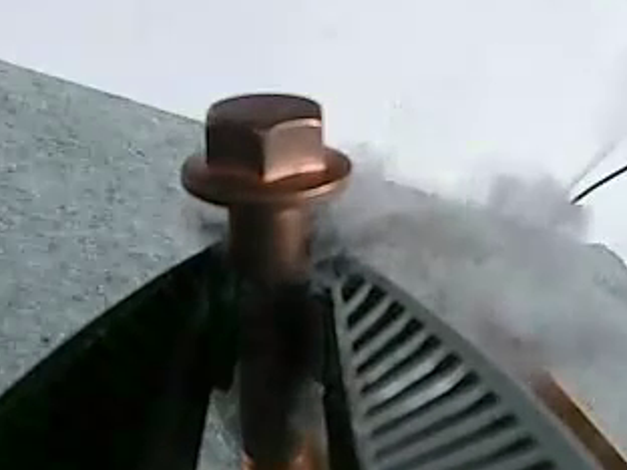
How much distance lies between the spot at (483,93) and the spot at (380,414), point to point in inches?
28.7 in
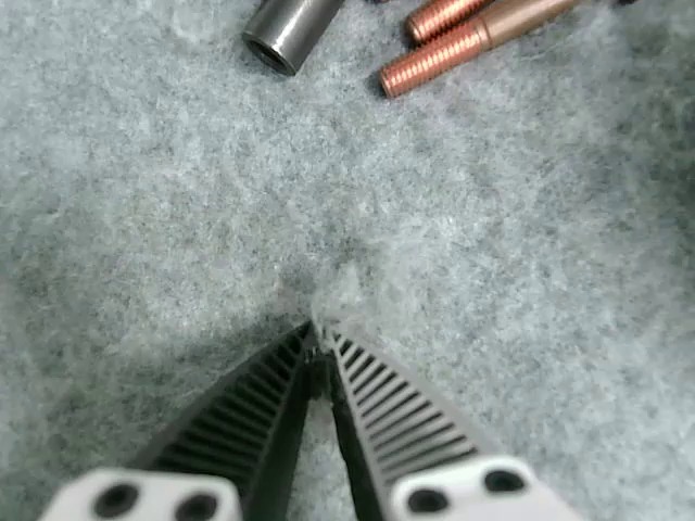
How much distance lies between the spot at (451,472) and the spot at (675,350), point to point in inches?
3.1 in
